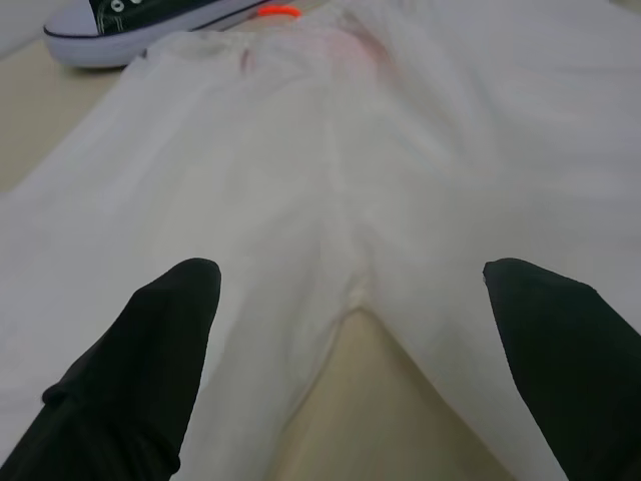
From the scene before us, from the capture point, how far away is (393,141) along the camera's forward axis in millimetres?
206

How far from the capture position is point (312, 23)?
0.322 m

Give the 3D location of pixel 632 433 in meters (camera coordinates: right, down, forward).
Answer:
(0.044, 0.027, 0.055)

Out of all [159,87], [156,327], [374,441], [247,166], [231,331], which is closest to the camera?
[156,327]

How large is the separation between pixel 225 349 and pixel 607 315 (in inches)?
4.83

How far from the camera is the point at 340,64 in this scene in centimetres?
27.1

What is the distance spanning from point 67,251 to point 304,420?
6.14 inches

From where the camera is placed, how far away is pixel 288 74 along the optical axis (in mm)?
276

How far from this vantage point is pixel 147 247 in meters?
0.195

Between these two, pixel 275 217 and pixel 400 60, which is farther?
pixel 400 60

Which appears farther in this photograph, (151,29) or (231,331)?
(151,29)

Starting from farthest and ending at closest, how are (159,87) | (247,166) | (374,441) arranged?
(159,87) → (247,166) → (374,441)

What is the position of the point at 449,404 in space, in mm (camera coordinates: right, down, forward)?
(40, 51, 122)

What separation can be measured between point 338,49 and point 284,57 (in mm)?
40

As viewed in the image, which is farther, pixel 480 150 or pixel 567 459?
pixel 480 150

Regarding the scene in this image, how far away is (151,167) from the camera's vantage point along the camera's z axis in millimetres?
237

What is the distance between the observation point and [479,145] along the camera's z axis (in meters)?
0.193

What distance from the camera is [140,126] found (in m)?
0.270

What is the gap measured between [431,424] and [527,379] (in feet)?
0.165

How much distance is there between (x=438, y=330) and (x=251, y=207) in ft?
0.344

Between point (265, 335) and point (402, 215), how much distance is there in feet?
0.251

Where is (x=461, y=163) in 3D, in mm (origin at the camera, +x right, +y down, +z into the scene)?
(67, -37, 187)

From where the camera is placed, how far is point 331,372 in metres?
0.138
